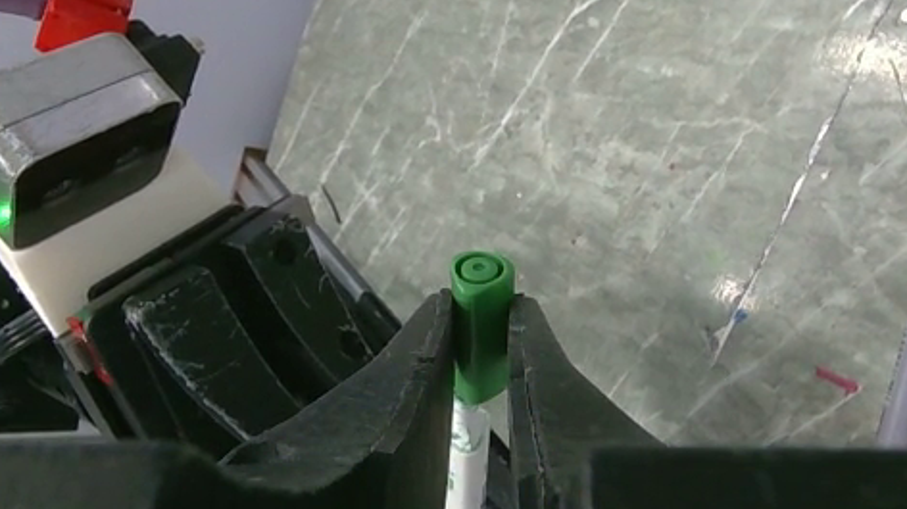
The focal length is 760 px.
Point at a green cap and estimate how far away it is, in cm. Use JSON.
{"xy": [483, 277], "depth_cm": 13.9}
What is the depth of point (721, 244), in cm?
31.0
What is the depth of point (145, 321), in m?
0.180
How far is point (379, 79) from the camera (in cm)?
55.1
